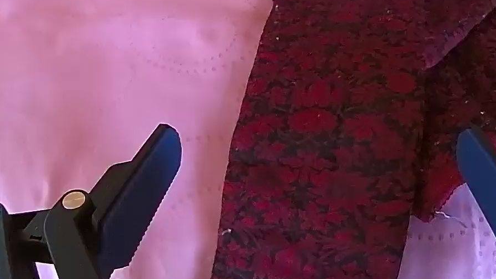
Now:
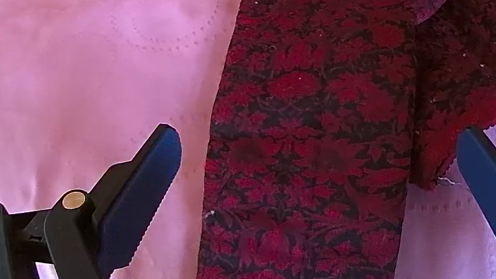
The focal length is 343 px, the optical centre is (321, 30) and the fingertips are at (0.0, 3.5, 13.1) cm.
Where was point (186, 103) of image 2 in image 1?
[203, 125]
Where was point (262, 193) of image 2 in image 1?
[278, 216]
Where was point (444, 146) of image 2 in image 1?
[444, 183]
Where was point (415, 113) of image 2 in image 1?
[420, 152]
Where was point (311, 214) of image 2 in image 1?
[323, 237]
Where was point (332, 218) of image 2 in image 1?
[341, 241]
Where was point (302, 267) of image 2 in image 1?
out of view
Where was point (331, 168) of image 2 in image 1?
[343, 197]
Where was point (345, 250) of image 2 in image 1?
[352, 269]
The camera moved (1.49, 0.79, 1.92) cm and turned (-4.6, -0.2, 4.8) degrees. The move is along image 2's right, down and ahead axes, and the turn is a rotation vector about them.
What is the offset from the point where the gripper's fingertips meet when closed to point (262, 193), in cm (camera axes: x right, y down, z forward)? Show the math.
Match in image 1: (278, 216)
Lens distortion: large, but it mostly cancels out here
With the camera's turn undone = (278, 216) rotated by (4.6, 0.2, -4.8) degrees = (295, 184)
Shift in x = 295 - 262 = 33 px
Pixels from centre = 295 - 321 = -26 px
Depth = (focal length * move right - pixels from centre * move ahead) / shift = (343 * 1.49 - (-26) * 1.92) / 33 = (511.07 - (-49.92)) / 33 = 560.99 / 33 = 17.0 cm
Right of the camera ~ -3.2 cm
Down from the camera ~ 8.9 cm
Offset = (right, down, depth) - fingertips = (-3.2, 8.9, 17.0) - (0.0, 3.5, 13.1) = (-3.2, 5.4, 3.9) cm
Between the fingers? no
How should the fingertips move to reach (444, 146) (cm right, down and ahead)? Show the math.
Match in image 1: (444, 183)
Lens distortion: too large to triangulate
Depth by eye ~ 15.0 cm
Right of the camera ~ 5.9 cm
Down from the camera ~ 5.6 cm
Offset = (right, down, depth) - fingertips = (5.9, 5.6, 15.0) - (0.0, 3.5, 13.1) = (5.9, 2.1, 1.9) cm
Between the fingers? no
